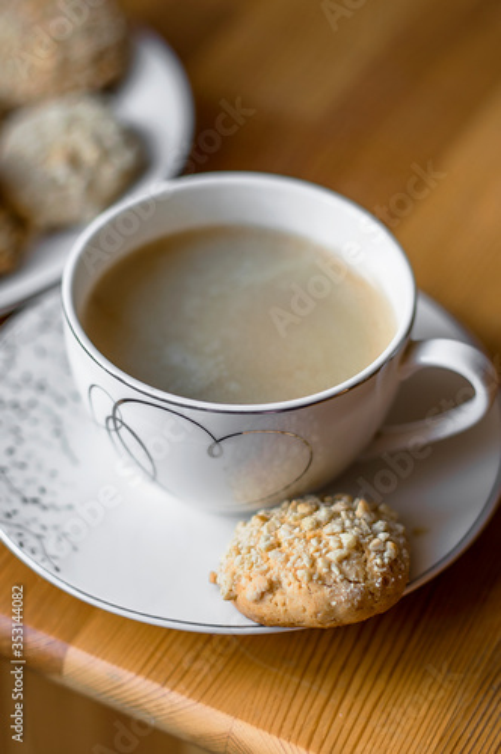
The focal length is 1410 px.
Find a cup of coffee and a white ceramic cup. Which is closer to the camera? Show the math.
Cup of coffee: pixel (249, 338), depth ≈ 38.9 cm
White ceramic cup: pixel (276, 429), depth ≈ 35.1 cm
Depths: 35.1 < 38.9
Closer: white ceramic cup
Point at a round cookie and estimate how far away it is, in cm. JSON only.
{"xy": [316, 563], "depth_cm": 34.6}
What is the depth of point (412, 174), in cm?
51.4
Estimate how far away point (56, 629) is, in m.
0.373
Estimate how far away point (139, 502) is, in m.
0.385
